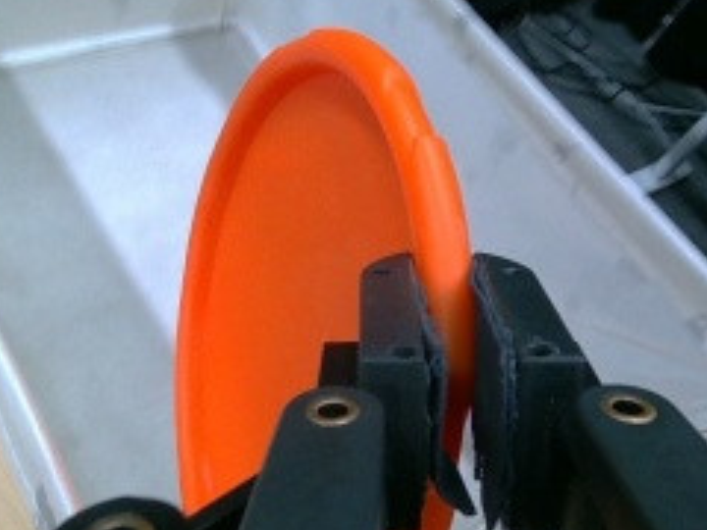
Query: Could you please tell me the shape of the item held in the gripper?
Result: It is round and shallow with a raised rim, looking like an oval from this angle.
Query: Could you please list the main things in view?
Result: Orange plate-like object, black gripper, pale bin, cables
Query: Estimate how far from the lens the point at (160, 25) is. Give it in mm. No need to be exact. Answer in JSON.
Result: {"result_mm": 519}
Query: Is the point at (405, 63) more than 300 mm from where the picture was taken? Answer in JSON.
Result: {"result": true}
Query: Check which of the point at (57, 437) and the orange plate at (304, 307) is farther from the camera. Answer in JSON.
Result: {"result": "point at (57, 437)"}
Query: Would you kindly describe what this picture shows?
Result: A black two-fingered gripper is holding a bright orange, plate-like object by its rim above a pale tray or bin.
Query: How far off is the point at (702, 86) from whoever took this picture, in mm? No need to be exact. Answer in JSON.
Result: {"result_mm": 1823}
